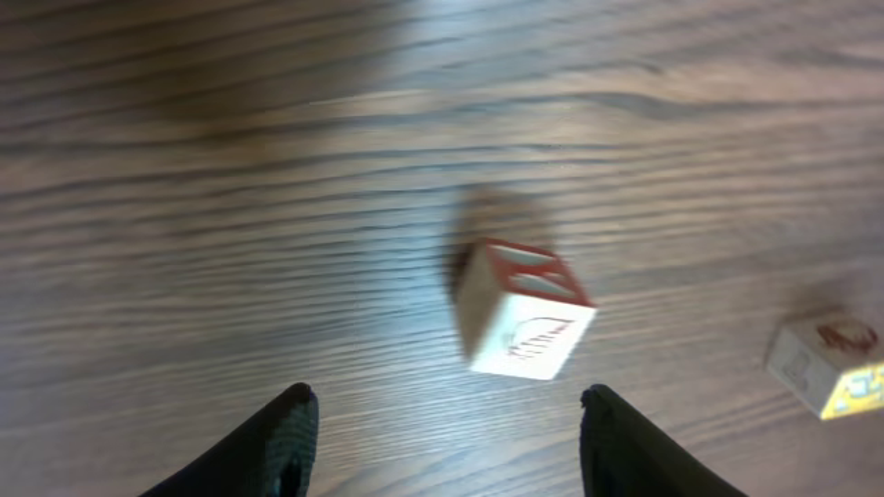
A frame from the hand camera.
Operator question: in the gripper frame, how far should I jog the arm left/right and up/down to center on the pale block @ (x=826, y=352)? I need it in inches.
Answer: The in-plane displacement from the gripper axis to the pale block @ (x=826, y=352) amounts to 6.1 inches to the right and 1.7 inches down.
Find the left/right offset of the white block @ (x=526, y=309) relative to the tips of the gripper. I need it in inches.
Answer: For the white block @ (x=526, y=309): 0.9 inches to the right.
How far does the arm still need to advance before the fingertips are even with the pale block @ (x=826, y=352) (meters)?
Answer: 0.073 meters ahead.
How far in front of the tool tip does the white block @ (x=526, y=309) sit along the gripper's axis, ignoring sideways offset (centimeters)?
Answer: About 3.5 centimeters.
